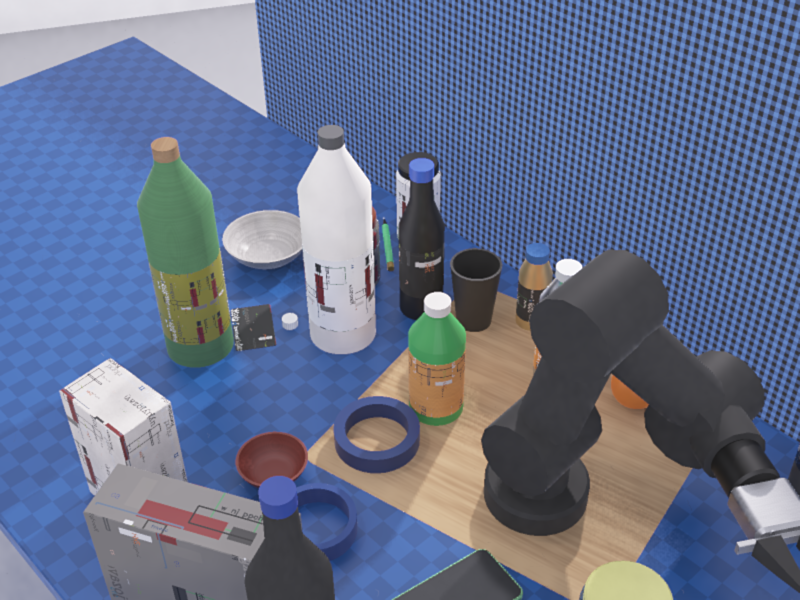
Which of these is closer to the viewer: the bowl near (264, 239) or the bottle near (337, 247)? Return JSON.
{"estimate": "bottle"}
how far away is the point at (251, 314) from the camera in this shot
Report lengths in feet. Return JSON.
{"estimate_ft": 4.8}
Is the point at (387, 434) at a shallower depth than the point at (92, 534)? Return JSON.
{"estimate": false}
Distance of the point at (437, 424) from the lens in feet? Return JSON.
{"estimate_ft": 4.3}
Depth estimate for the point at (487, 281), please. Report lengths in feet. Return JSON.
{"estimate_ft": 4.5}
